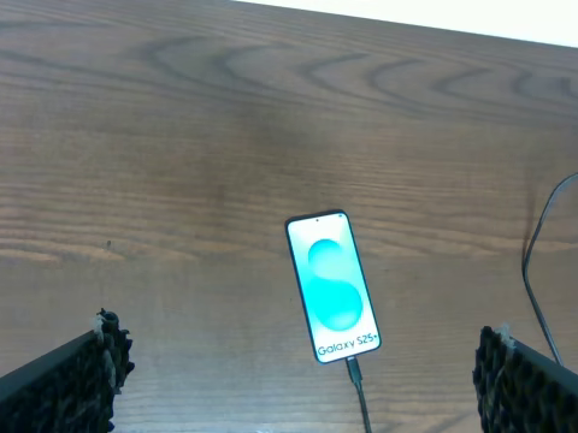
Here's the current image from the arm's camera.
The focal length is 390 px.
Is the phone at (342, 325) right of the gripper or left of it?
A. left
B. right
B

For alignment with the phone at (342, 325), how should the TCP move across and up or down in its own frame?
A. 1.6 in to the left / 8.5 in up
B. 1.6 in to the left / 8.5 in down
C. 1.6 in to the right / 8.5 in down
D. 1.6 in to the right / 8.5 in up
C

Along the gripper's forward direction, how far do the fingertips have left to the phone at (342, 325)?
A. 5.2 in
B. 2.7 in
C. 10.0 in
C

